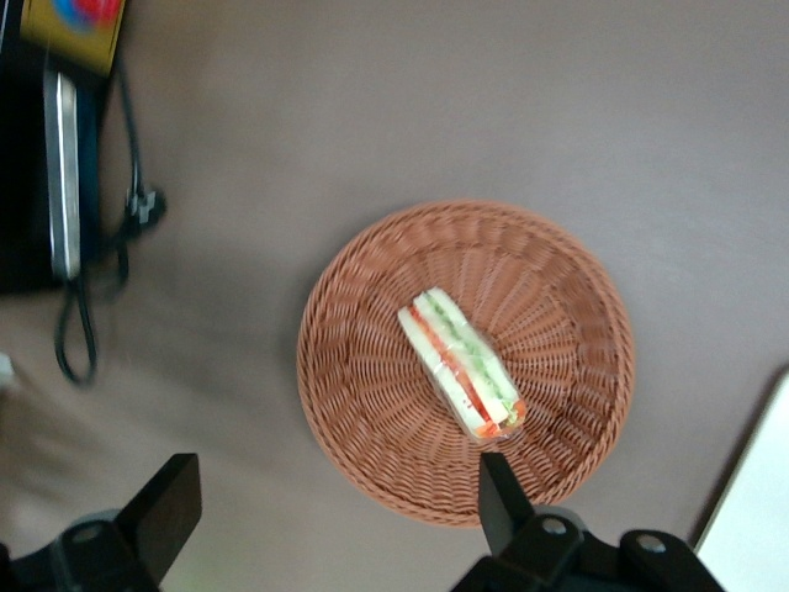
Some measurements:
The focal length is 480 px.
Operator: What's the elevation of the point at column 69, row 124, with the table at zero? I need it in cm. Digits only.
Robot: 10.2
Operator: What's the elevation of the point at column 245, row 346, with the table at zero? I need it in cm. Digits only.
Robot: 0.0
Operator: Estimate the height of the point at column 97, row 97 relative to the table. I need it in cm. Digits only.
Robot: 1.8
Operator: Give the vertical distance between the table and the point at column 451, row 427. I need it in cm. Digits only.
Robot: 2.4
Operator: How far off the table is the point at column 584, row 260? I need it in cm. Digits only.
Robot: 5.1
